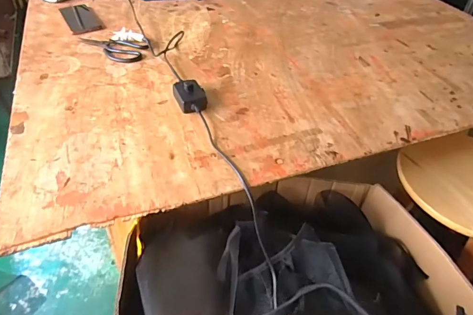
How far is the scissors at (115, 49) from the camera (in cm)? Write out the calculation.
Edges: (80, 40), (143, 55)
Actual size across the line of sight: about 15.6 cm
Size in pixels = sqrt((143 - 80)^2 + (55 - 40)^2) = 65 px
Focal length: about 360 px
Depth = focal length * actual size / size in pixels = 360 * 15.6 / 65 = 86.4 cm
